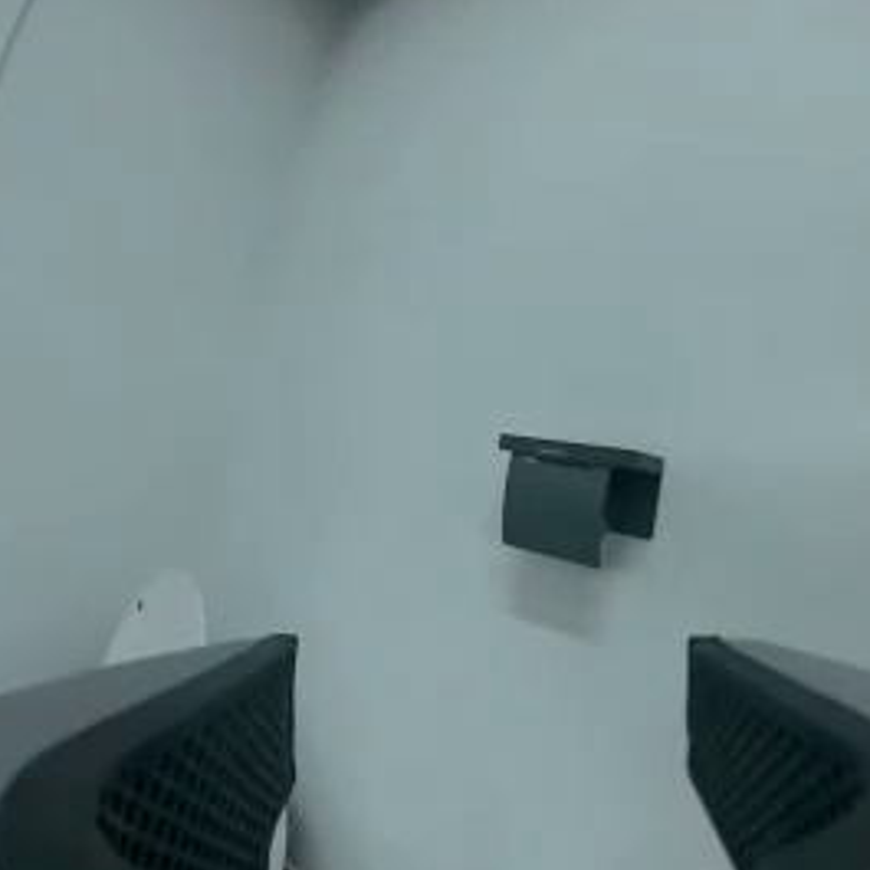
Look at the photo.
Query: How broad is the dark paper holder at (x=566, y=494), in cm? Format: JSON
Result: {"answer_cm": 12.7}
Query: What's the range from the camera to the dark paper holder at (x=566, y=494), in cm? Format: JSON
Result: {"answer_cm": 53.4}
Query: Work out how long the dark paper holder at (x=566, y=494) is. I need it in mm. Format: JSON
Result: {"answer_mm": 184}
